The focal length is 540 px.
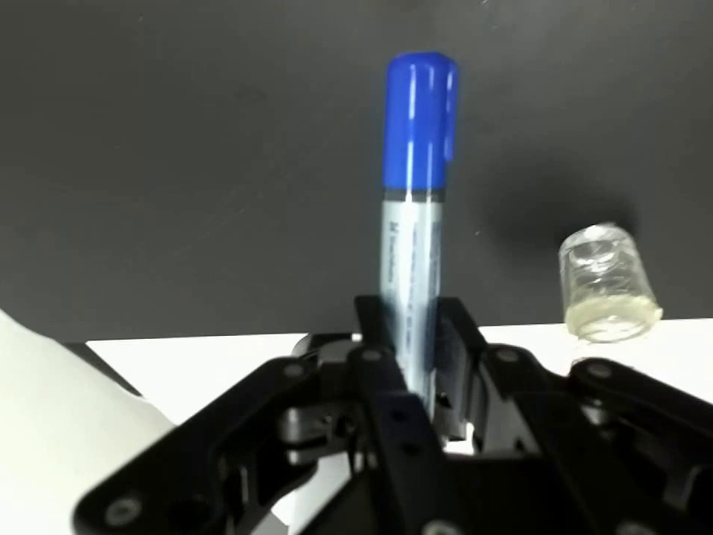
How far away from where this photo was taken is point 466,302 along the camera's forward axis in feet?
1.651

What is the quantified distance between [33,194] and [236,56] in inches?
9.53

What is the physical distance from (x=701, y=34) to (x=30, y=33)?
383mm

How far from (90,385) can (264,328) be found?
39.4 cm

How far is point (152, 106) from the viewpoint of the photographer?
36.4 cm

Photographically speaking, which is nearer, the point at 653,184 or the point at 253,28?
the point at 253,28

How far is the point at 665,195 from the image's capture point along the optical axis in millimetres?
384

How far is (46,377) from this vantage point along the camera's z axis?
29.57 inches

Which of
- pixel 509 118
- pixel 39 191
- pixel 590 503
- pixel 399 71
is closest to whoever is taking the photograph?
pixel 590 503

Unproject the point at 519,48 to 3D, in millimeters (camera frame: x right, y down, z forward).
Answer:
(90, -122, 312)

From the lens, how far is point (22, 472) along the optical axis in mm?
718

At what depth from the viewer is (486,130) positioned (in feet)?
1.167

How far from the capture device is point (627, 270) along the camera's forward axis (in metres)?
0.378

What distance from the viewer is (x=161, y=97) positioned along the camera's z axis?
1.170ft

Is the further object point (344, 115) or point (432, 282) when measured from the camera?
point (344, 115)

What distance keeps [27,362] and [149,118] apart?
53.7 centimetres

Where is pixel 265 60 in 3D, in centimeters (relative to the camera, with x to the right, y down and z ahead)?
(-5.6, -12.7, 33.0)

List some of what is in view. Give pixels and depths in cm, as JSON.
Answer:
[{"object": "marker", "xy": [418, 126], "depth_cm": 14.9}]
